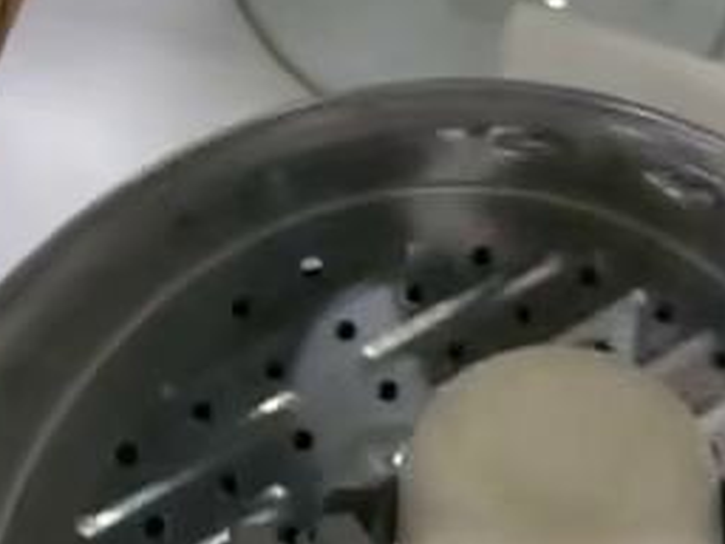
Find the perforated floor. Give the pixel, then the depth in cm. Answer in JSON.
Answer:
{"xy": [168, 522], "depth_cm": 28.9}

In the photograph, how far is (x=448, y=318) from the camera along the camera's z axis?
0.982 feet

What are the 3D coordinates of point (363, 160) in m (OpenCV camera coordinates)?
(0.001, -0.032, 0.266)

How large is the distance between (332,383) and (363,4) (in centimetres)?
25.0

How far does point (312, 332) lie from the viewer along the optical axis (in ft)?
0.98

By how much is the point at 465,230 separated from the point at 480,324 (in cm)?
3.1

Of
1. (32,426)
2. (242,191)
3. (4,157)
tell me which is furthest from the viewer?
(4,157)

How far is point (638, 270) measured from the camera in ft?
0.96

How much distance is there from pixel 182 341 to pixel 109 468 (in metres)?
0.04

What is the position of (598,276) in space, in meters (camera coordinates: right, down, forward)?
(0.078, 0.001, 0.299)

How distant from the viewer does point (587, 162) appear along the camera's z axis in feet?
0.85

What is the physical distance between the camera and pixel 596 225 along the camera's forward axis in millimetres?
290

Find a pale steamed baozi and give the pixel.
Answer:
(553,471)

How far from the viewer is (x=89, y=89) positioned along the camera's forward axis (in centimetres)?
47.9

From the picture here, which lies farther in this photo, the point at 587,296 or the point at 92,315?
the point at 587,296

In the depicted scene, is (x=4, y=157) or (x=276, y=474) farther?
(x=4, y=157)

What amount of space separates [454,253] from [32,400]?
0.13 metres

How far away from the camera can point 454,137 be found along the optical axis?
258 millimetres

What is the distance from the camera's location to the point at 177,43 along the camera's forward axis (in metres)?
0.48
